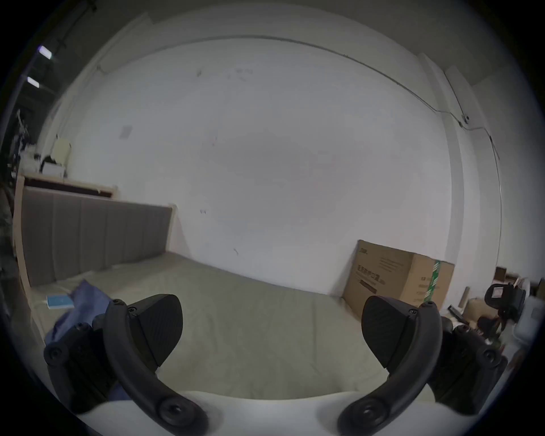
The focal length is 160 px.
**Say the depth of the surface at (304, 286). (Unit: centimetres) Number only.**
119

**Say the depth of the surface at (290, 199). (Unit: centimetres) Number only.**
120

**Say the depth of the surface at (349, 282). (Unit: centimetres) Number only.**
114

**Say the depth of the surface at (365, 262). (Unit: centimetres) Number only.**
102

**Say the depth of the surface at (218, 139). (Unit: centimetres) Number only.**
119

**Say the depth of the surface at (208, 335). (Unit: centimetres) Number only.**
45

